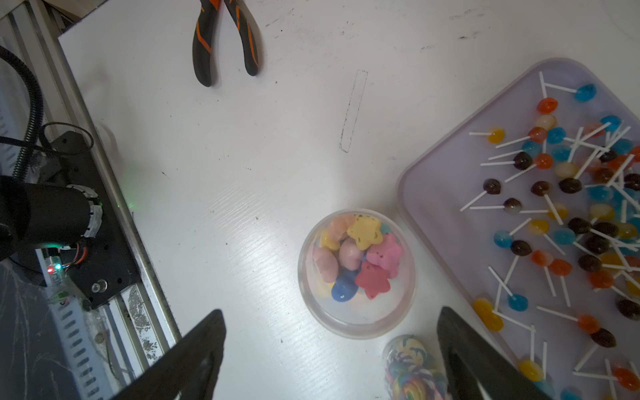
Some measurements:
### What two moves in the plane normal to the approach direction would put the TCP in line with the pliers near (204, 51), in cm?
Left: 14.6 cm and up: 11.2 cm

### The swirled sweets near (409, 367): lateral and vertical shift needed to align the TCP, in cm?
Right: 7.0 cm and down: 11.8 cm

### If the hand keeps moving straight where it points, how far until the fingertips are level with the swirled sweets near (409, 367), in cm?
4.7 cm

### how much further forward from the gripper tips to the pliers near (204, 51)
[cm]
24.6 cm

